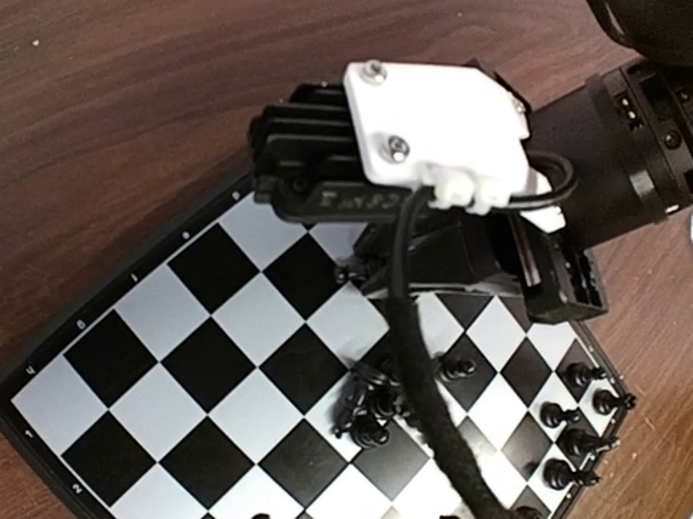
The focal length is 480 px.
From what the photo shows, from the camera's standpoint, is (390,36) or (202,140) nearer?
(202,140)

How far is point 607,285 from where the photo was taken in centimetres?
33.1

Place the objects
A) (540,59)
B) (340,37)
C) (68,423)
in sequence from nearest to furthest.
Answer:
(68,423) < (340,37) < (540,59)

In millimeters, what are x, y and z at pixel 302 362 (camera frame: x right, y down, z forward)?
(-20, 48, 221)

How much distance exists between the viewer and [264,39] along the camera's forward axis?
0.276 meters

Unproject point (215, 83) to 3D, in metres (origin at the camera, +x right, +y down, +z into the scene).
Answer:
(-0.075, -0.101, 0.257)

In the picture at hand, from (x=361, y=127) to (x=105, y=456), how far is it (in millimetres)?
172

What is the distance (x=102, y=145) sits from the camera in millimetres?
227

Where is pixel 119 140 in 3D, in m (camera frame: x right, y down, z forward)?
(-0.119, -0.064, 0.230)

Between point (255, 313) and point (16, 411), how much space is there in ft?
0.394

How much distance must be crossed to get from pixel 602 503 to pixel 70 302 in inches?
14.14

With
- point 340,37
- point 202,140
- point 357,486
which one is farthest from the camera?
point 340,37

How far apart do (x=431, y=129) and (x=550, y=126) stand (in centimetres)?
6.1

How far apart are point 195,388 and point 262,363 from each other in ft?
0.108

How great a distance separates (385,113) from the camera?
0.118m

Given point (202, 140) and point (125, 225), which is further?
point (202, 140)

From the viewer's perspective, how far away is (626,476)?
0.298m

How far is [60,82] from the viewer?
0.225 meters

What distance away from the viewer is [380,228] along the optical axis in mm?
224

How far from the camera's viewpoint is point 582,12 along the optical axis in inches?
16.71

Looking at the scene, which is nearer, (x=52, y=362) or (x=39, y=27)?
(x=52, y=362)

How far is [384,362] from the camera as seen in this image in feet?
0.762

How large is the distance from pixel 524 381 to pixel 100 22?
13.03 inches
